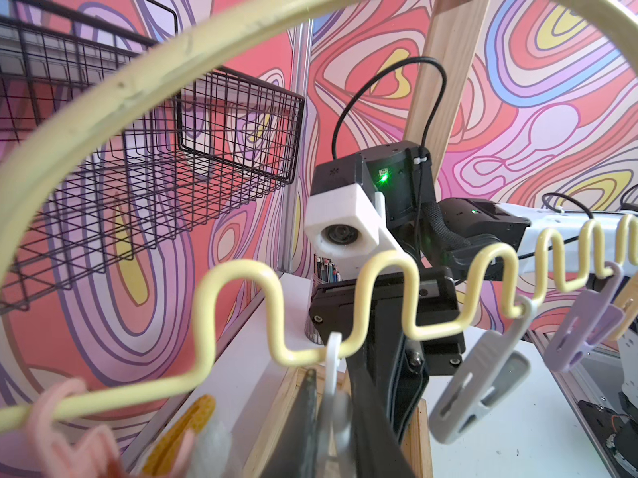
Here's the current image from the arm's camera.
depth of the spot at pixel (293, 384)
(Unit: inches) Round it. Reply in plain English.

The depth of the spot at pixel (293, 384) is 18 in.

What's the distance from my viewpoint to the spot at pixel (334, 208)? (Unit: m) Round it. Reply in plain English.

The distance between the lens and the spot at pixel (334, 208) is 0.14 m.

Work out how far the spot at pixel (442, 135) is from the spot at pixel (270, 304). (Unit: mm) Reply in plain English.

The distance from the spot at pixel (442, 135) to the spot at pixel (270, 304) is 260 mm.

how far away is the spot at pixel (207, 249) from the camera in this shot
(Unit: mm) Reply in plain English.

The spot at pixel (207, 249) sits 496 mm from the camera.

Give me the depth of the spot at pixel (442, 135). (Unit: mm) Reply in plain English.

Seen from the camera, the spot at pixel (442, 135) lies at a depth of 262 mm.

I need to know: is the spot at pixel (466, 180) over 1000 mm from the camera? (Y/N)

N

